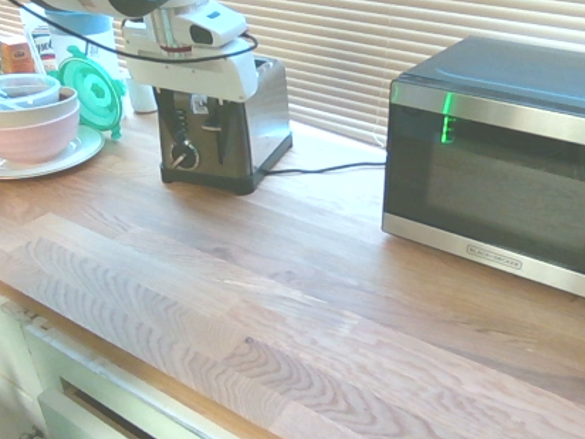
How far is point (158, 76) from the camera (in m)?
0.77
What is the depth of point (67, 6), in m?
0.62
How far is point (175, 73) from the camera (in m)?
0.75
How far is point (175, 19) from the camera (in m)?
0.68
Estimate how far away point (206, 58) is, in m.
0.71
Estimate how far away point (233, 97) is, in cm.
72.8
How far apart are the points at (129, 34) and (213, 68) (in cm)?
13.3
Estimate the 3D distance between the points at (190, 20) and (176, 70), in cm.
9.0
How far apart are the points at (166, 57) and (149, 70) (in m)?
0.04
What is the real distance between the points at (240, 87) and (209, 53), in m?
0.06
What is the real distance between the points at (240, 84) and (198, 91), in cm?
7.7
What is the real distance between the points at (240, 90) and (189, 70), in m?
0.08
